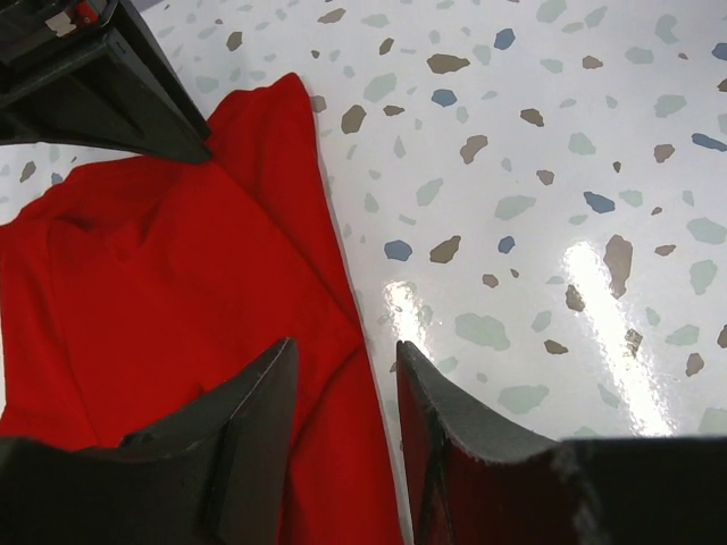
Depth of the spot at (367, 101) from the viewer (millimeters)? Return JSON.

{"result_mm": 282}

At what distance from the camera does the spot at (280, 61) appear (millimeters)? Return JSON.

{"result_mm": 316}

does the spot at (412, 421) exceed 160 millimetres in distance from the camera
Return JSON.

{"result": false}

